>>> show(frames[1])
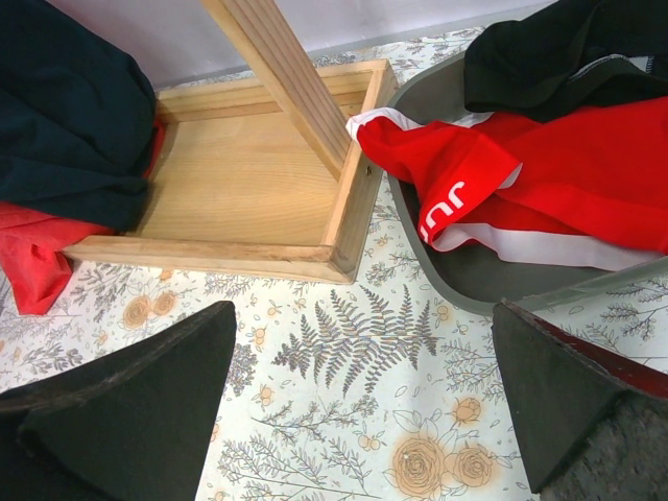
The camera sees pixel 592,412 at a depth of 8cm.
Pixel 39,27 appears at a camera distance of 58cm.
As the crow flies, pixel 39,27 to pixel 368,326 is 54cm.
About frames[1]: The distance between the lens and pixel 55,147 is 53cm.
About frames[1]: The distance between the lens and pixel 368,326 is 41cm.
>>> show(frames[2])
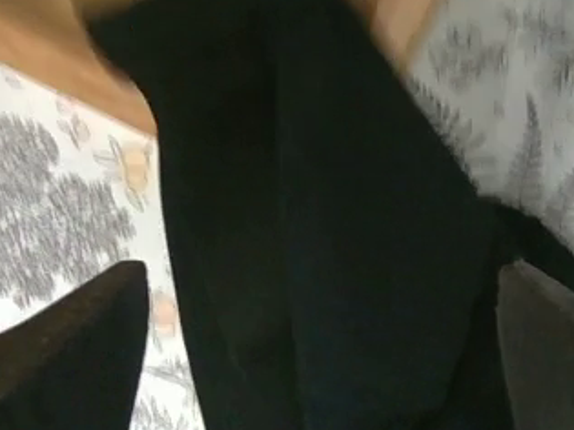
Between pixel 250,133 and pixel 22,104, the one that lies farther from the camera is pixel 22,104.
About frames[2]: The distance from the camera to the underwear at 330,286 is 25cm.
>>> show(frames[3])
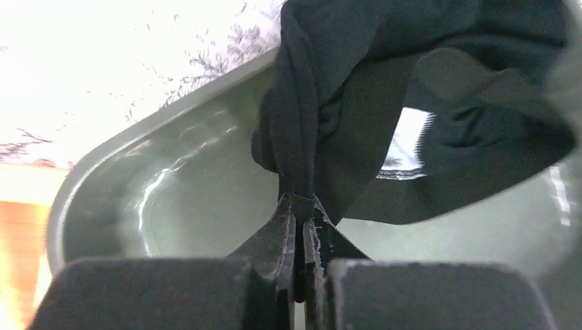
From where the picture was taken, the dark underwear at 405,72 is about 18cm away.
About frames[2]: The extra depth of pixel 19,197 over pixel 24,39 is 6cm.
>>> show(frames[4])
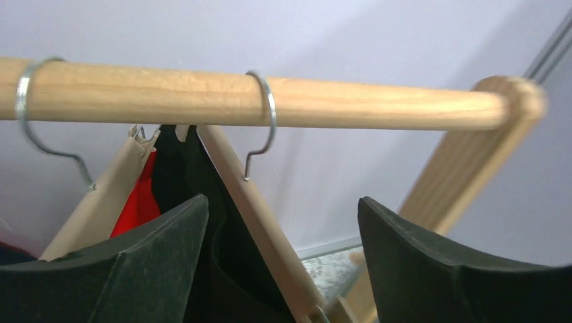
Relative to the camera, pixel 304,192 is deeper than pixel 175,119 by 49cm.
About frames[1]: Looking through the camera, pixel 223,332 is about 14cm away.
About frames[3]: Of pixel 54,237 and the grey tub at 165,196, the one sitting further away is the grey tub at 165,196.
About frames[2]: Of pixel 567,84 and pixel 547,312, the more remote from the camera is pixel 567,84.
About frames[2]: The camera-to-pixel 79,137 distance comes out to 32cm.
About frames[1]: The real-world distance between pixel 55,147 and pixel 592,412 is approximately 59cm.
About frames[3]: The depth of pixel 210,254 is 23cm.
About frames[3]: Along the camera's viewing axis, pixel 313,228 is 10cm out.
